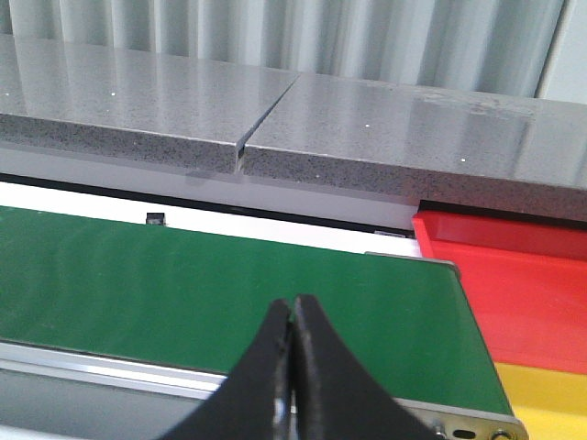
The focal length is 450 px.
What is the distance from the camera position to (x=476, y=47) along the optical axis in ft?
3.11

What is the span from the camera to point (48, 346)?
0.842 ft

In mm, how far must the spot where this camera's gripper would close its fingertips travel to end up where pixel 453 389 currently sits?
176

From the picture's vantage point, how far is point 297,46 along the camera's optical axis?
0.96 meters

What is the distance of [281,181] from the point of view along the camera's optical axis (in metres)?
0.55

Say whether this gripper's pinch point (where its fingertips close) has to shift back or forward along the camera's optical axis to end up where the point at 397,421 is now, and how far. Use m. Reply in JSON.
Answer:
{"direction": "back", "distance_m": 0.053}

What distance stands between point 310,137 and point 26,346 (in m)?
0.40

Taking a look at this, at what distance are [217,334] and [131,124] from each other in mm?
363

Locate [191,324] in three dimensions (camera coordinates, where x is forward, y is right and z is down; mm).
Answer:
(281, -62, 72)

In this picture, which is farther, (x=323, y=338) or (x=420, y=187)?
(x=420, y=187)

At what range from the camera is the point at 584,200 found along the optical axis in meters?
0.49

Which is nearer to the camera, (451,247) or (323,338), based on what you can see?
(323,338)

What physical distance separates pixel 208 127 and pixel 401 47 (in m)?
0.58

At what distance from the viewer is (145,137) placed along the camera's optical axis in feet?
1.76

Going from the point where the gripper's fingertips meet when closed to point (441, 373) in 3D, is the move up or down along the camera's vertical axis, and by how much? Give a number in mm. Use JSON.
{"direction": "down", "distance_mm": 63}

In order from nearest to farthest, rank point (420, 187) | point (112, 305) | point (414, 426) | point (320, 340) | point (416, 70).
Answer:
point (414, 426) < point (320, 340) < point (112, 305) < point (420, 187) < point (416, 70)

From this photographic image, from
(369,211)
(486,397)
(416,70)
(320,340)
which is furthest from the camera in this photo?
(416,70)

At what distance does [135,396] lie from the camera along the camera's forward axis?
0.26 metres

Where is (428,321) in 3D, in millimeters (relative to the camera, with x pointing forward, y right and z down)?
(306, 93, 76)

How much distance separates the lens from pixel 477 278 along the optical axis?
484 mm

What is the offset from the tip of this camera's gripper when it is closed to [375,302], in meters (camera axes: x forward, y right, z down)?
(0.203, 0.057, 0.034)

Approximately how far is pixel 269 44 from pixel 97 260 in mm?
754

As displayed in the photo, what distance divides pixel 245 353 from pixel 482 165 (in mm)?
512

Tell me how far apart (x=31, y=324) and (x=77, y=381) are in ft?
0.14

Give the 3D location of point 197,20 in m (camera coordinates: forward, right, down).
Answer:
(0.955, -0.195, -0.396)

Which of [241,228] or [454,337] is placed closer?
[454,337]

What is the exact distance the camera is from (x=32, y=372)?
261mm
